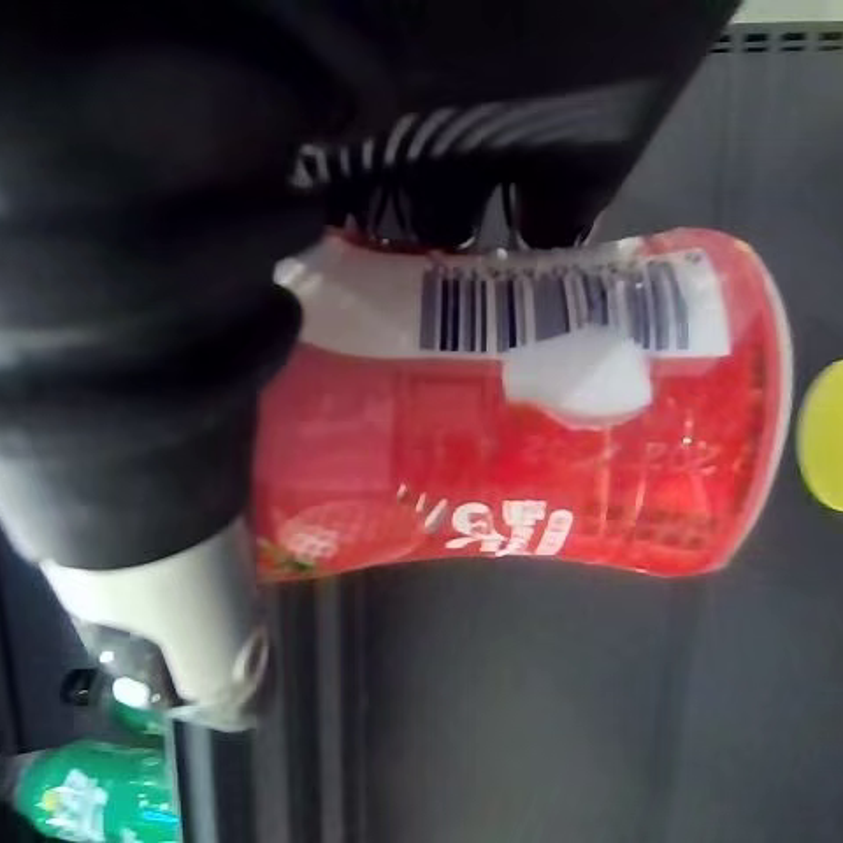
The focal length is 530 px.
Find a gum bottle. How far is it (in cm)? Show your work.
Pixel: (547, 455)
Endpoints: (521, 253), (524, 555)
Size in the image = √((524 − 521)² + (555 − 253)²) = 302 px
Actual size ≈ 5.0 cm
Distance from the camera = focal length × actual size / size in the image = 530 × 5.0 / 302 = 8.8 cm
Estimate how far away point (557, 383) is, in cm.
7.9
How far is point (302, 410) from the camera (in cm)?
7.7
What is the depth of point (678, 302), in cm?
7.9
